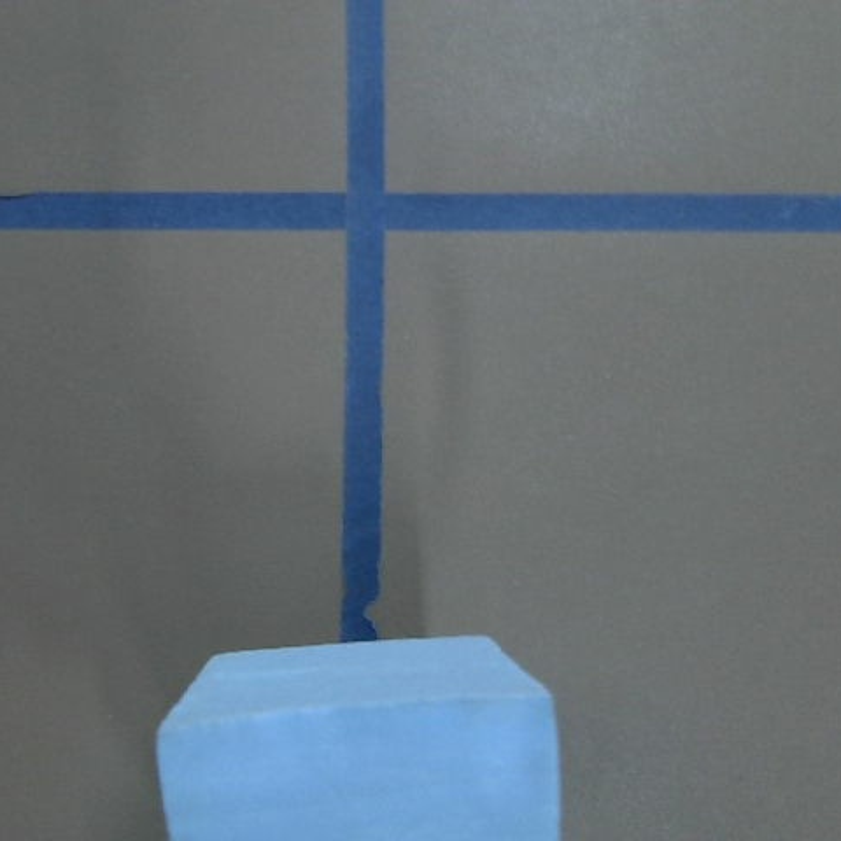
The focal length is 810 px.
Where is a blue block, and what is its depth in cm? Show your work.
Location: (400, 740)
Endpoints: (158, 739), (556, 739)
Span in pixels = 556 − 158 = 398 px
Physical span ≈ 6.6 cm
Distance = focal length × physical span / span in pixels = 810 × 6.6 / 398 = 13.4 cm
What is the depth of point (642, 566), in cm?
20.5
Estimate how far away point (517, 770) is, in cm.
13.4
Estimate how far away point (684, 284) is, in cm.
20.8
